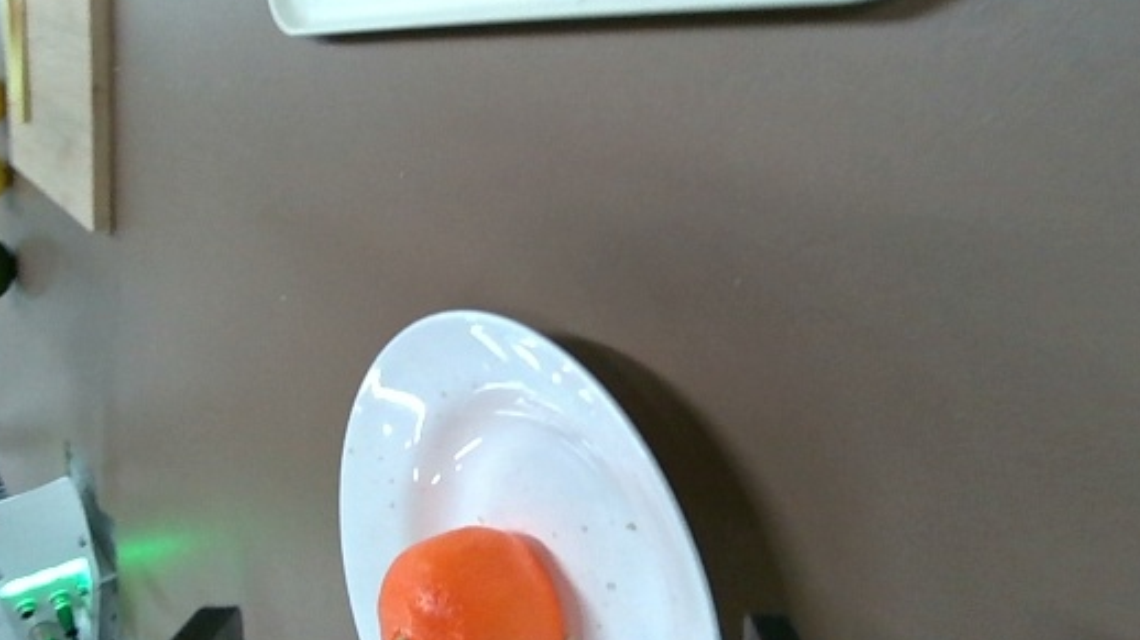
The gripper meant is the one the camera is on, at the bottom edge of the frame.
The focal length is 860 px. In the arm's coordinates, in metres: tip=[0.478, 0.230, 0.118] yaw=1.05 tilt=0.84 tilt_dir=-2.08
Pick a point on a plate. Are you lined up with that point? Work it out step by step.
Plate: at (597, 473)
Spot straight below the gripper: (837, 487)
Offset right in the image ≈ -0.090 m
Offset up in the image ≈ -0.014 m
Image right, in the arm's axes = (cos(yaw), sin(yaw)) = (cos(1.05), sin(1.05)) = (0.498, 0.867)
Image up, in the arm's axes = (-sin(yaw), cos(yaw)) = (-0.867, 0.498)
Move = offset right * image right + offset up * image up = -0.090 * (0.498, 0.867) + (-0.014) * (-0.867, 0.498) = (-0.033, -0.085) m
Target = tip + move = (0.478, 0.230) + (-0.033, -0.085) = (0.445, 0.145) m
Length of the move = sqrt((-0.033)^2 + (-0.085)^2) = 0.091 m
Lined up (within 0.02 m)? 0.091 >= 0.02, so no
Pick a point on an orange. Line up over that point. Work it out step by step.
Orange: at (476, 625)
Spot straight below the gripper: (837, 487)
Offset right in the image ≈ -0.112 m
Offset up in the image ≈ -0.066 m
Image right, in the arm's axes = (cos(yaw), sin(yaw)) = (cos(1.05), sin(1.05)) = (0.498, 0.867)
Image up, in the arm's axes = (-sin(yaw), cos(yaw)) = (-0.867, 0.498)
Move = offset right * image right + offset up * image up = -0.112 * (0.498, 0.867) + (-0.066) * (-0.867, 0.498) = (0.001, -0.130) m
Target = tip + move = (0.478, 0.230) + (0.001, -0.130) = (0.479, 0.100) m
Length of the move = sqrt(0.001^2 + (-0.130)^2) = 0.130 m
Already lined up (within 0.02 m)? 0.130 >= 0.02, so no
